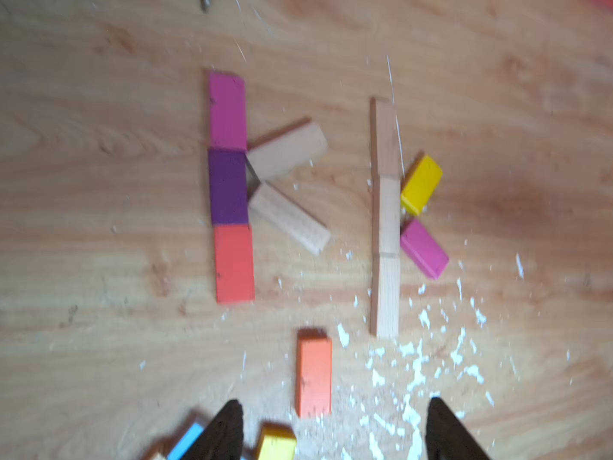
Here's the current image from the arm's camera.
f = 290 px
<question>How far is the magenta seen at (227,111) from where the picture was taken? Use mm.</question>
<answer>I'd estimate 246 millimeters.</answer>
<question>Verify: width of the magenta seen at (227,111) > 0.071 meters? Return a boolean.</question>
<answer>False</answer>
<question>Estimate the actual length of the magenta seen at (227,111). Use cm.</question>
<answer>I'd say 6.3 centimeters.</answer>
